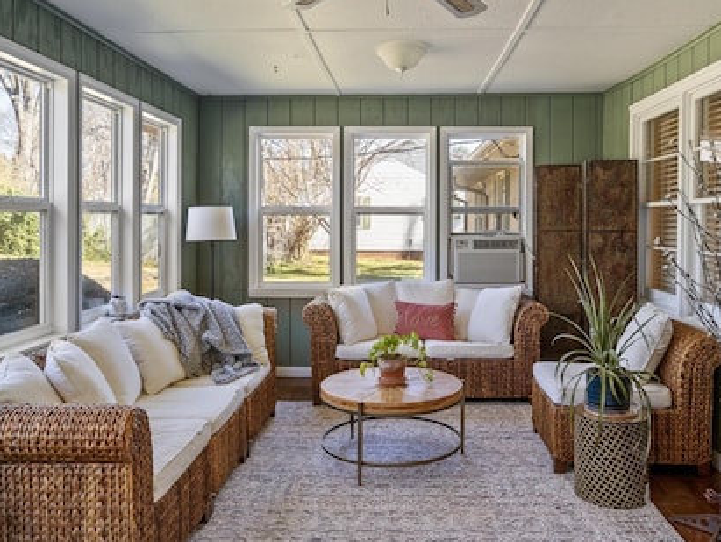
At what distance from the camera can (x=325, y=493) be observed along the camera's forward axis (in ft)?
10.1

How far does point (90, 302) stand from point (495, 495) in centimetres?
266

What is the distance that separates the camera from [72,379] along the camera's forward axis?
2589 mm

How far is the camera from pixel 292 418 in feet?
13.9

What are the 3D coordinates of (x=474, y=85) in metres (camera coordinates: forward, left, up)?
(4.85, -0.93, 1.52)

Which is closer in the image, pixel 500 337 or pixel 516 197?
pixel 500 337

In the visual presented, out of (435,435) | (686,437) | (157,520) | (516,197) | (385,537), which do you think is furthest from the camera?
(516,197)

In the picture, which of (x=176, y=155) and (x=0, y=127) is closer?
(x=0, y=127)

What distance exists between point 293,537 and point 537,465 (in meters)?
1.43

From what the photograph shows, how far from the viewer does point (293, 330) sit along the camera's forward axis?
5.45 metres

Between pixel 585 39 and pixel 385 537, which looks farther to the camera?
pixel 585 39

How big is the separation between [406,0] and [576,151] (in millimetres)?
2802

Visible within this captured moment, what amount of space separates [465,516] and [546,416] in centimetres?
93

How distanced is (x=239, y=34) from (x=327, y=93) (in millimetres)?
1728

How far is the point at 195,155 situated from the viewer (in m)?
5.39

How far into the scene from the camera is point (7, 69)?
3.02 m

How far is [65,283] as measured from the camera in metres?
3.45

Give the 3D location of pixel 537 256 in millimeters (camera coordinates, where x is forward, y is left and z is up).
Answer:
(4731, -1397, 114)

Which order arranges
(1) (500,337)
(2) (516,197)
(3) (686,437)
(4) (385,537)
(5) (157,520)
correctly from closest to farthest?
1. (5) (157,520)
2. (4) (385,537)
3. (3) (686,437)
4. (1) (500,337)
5. (2) (516,197)

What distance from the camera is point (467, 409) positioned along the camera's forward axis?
4.33m

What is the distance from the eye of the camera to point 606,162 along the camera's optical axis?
4.41m

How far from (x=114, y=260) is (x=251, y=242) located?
1451 mm

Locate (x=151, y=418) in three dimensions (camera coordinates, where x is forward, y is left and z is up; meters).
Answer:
(2.87, 0.95, -0.67)
